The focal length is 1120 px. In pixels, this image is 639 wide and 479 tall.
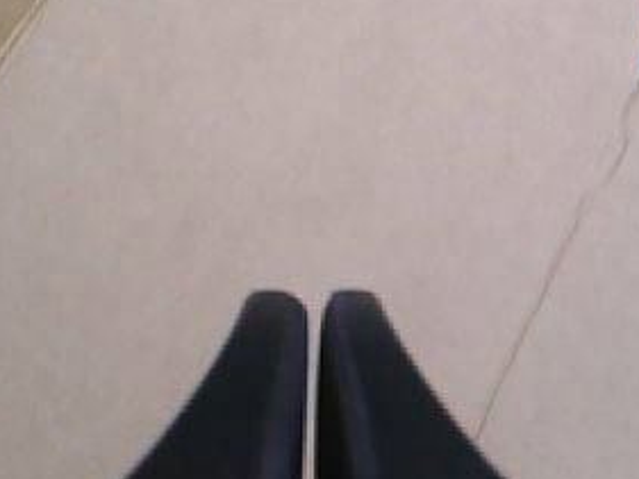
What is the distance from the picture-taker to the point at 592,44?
1.228 ft

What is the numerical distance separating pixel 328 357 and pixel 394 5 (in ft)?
0.921

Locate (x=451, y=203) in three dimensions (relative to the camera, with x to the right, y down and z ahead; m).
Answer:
(0.042, -0.012, 0.362)

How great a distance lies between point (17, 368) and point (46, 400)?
13 millimetres

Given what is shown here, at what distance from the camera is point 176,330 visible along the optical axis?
13.81 inches

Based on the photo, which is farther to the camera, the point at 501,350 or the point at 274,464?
the point at 501,350

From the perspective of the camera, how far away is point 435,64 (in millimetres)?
369

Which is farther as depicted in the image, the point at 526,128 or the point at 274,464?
the point at 526,128

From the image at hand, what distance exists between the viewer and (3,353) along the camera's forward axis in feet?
1.137

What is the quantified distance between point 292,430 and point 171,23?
0.288 metres

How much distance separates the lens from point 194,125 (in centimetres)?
36.0

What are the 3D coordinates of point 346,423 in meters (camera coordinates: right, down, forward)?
(0.002, 0.015, 0.095)

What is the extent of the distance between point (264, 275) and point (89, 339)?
5.6 cm

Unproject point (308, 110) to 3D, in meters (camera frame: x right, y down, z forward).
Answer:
(-0.004, -0.042, 0.364)

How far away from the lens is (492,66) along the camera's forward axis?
37.0 centimetres

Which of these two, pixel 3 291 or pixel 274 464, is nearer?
pixel 274 464

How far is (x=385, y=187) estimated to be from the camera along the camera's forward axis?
14.25 inches

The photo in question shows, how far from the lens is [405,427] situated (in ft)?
0.305

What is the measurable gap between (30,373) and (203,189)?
7.5 cm

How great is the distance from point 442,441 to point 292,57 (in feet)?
0.934

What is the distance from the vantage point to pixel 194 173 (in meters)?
0.358
